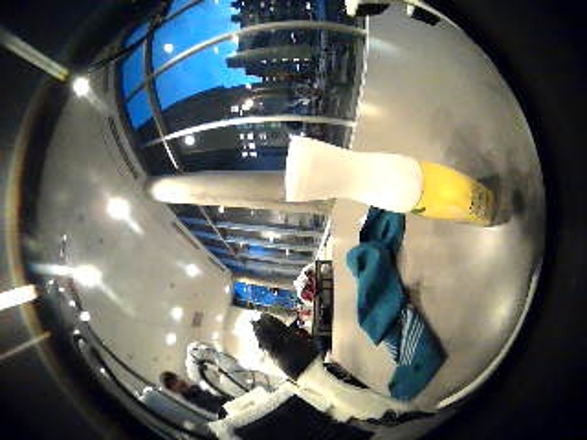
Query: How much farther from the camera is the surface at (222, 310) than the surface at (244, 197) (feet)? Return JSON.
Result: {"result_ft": 10.2}
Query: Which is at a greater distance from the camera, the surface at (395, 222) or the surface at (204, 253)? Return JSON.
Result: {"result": "surface at (204, 253)"}
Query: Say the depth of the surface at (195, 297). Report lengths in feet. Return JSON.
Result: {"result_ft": 12.0}
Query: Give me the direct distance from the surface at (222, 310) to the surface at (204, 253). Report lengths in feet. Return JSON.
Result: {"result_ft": 9.5}
